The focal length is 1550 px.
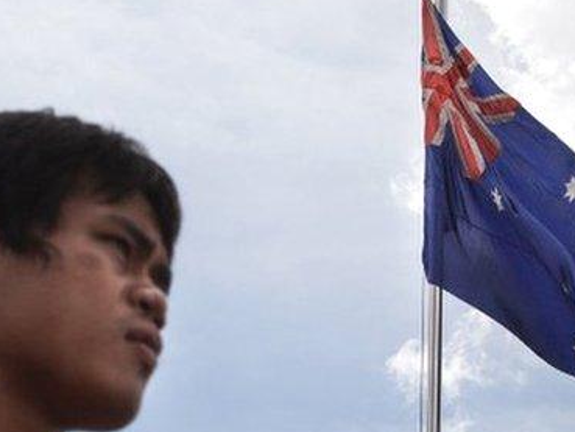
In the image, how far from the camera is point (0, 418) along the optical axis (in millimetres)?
2565

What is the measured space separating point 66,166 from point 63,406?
0.49m

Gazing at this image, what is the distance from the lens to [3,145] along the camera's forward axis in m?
2.84

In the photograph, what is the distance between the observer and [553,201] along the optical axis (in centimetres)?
1120

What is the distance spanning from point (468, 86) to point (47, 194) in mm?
9088

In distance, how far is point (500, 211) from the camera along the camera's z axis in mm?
10872

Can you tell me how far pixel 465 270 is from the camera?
34.9 ft

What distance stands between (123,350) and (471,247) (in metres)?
8.24

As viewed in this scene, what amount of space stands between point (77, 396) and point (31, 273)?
0.23 m

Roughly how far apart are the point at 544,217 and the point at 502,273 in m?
0.78

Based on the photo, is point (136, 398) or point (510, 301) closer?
point (136, 398)

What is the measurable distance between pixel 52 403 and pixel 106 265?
0.26 meters

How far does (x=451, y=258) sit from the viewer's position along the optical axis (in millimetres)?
10739

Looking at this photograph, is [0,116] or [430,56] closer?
[0,116]

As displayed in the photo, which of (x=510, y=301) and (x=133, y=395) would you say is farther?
(x=510, y=301)

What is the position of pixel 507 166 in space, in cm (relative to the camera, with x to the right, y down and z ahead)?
(159, -36, 1124)

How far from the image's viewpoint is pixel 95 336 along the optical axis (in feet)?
8.58

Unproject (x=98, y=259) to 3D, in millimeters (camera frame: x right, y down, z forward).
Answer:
(-330, 76, 2700)

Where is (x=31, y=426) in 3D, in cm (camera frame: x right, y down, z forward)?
(-43, 35, 260)

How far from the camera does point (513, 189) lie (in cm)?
1116

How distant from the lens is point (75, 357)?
2593mm
